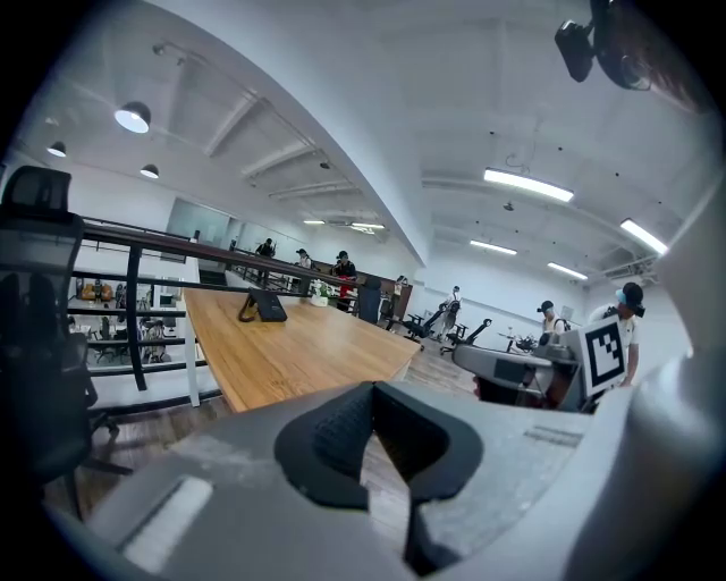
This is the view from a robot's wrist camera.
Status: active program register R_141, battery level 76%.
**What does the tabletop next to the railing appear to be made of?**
Light brown wood

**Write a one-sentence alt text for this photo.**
A fisheye view past a gripper shows a bright indoor space with a table, a dark railing and several people in the background.

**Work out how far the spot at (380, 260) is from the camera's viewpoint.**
6.25 meters

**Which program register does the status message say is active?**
The active program register is R_141.

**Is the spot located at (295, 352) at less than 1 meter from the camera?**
yes

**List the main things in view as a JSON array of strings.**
["table", "black object on the table", "office chair", "railing", "people", "ceiling lights", "black and white square marker", "gripper"]

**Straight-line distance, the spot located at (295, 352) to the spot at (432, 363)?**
3.10 meters

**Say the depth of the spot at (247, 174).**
4.55 meters

